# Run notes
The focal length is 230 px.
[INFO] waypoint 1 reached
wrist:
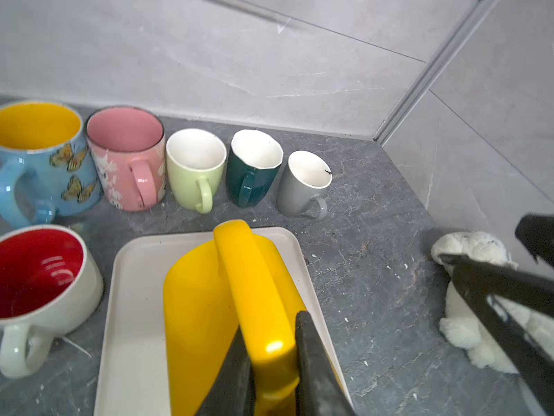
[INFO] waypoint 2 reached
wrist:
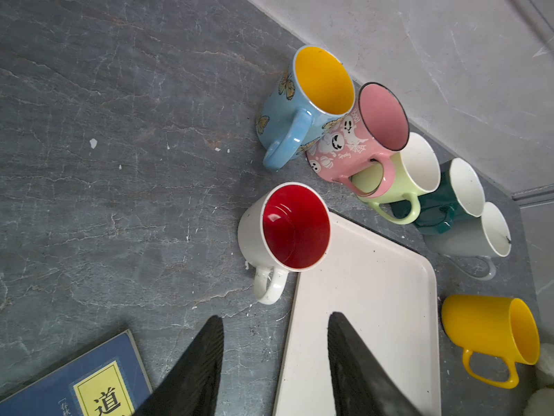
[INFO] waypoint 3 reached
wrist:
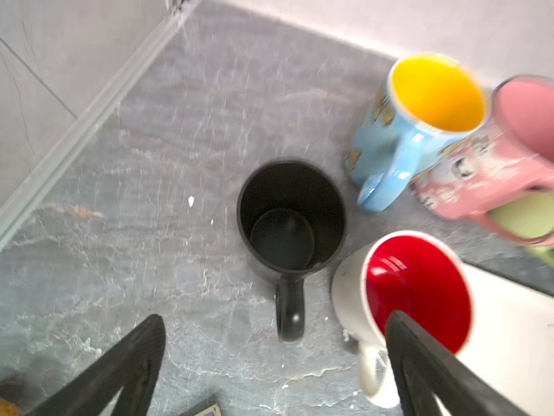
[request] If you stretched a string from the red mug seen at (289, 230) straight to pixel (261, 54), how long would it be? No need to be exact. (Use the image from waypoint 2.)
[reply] About 0.27 m, straight-line.
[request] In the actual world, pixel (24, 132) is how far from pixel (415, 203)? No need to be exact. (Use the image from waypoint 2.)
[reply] Somewhere around 0.44 m.
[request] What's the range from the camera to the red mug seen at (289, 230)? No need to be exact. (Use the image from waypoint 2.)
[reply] I'd estimate 0.31 m.
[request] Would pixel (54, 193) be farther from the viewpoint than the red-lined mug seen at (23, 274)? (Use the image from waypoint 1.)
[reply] yes
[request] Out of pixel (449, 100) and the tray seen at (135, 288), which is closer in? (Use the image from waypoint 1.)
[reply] Pretty sure it's the tray seen at (135, 288).
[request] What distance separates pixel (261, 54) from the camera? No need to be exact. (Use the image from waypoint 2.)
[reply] Estimated at 0.37 m.
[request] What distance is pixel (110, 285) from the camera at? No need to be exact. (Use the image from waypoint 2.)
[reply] Estimated at 0.22 m.
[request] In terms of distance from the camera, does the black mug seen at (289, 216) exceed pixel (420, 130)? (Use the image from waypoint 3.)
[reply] yes
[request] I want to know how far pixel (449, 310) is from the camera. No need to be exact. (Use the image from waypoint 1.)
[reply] Its depth is about 0.43 m.
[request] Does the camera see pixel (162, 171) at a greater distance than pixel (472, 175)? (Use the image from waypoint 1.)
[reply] no
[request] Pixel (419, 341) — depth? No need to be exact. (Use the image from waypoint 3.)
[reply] Its depth is about 0.08 m.
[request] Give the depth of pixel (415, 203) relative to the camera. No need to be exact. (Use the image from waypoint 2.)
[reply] 0.31 m or so.
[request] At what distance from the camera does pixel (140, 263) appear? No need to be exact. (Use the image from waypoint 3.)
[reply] Close to 0.24 m.
